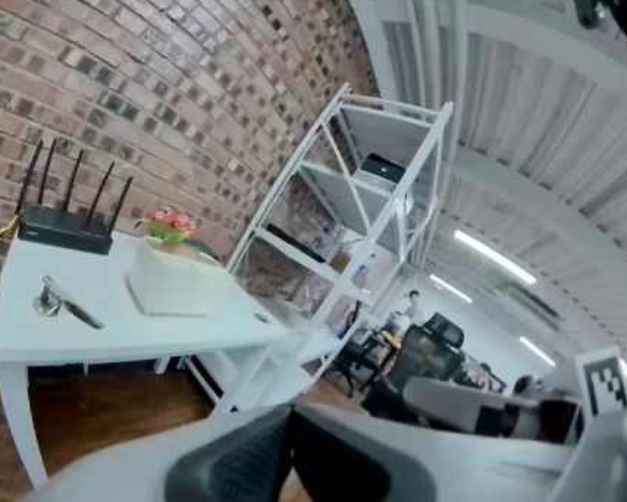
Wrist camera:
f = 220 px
Of the surface at (475,213) and the surface at (288,187), the more remote from the camera is the surface at (475,213).
Comparing the surface at (191,398) and the surface at (116,172), the more distant object is the surface at (191,398).
The camera's distance to the surface at (336,259) comes out to 111.5 centimetres.
In the depth comparison of the surface at (450,266) and the surface at (441,401), the closer one is the surface at (441,401).
